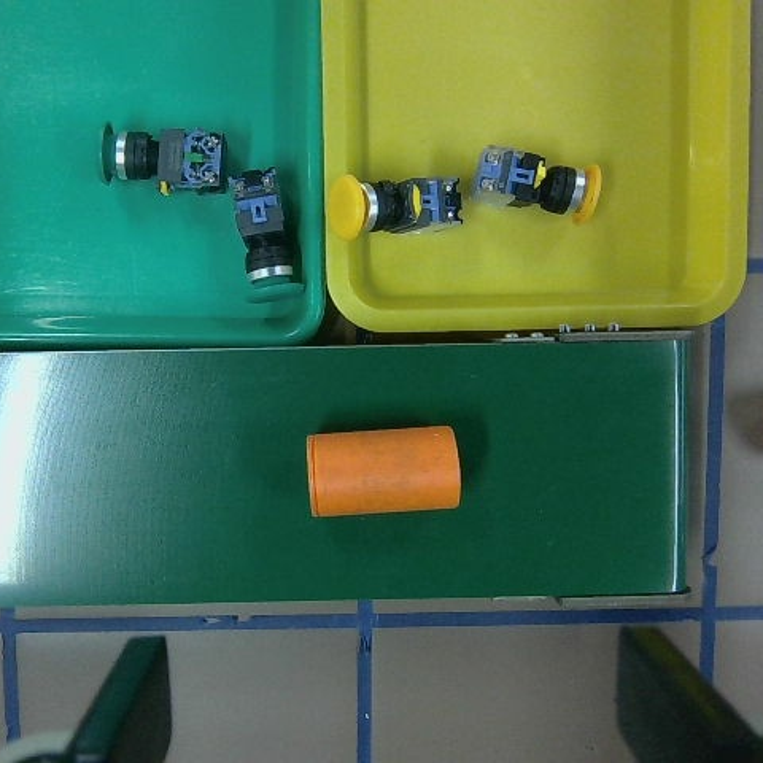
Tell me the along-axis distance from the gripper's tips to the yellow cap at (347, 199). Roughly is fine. I'd say 29 centimetres.
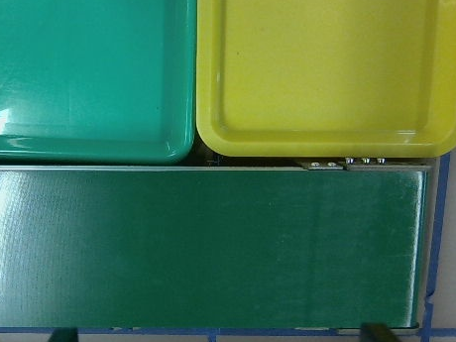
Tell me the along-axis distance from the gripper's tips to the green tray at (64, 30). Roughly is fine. I'd say 31 centimetres.
